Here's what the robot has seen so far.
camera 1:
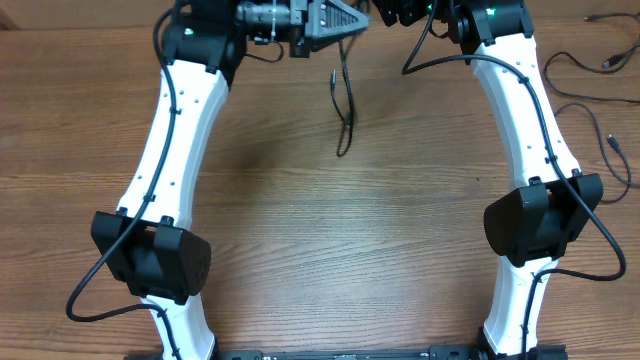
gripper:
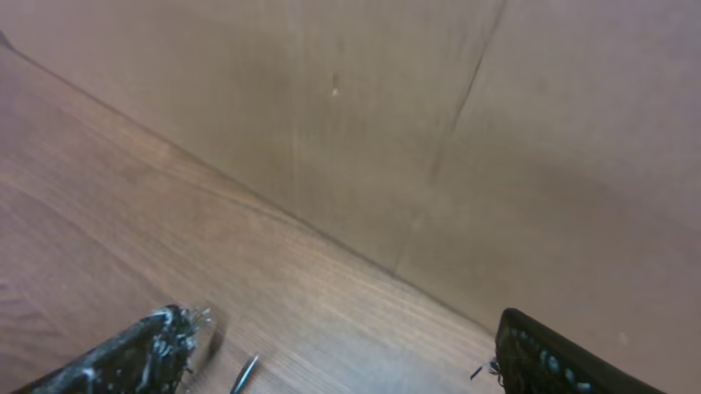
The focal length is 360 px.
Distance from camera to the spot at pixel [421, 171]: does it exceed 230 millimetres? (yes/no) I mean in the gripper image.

Yes

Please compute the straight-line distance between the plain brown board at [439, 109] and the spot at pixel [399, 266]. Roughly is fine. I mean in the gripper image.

Looks like 223 millimetres.

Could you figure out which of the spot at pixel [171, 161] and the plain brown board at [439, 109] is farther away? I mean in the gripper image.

The spot at pixel [171, 161], by depth.

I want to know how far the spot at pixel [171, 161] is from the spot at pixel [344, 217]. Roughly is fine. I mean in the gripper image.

Straight line: 291 millimetres.

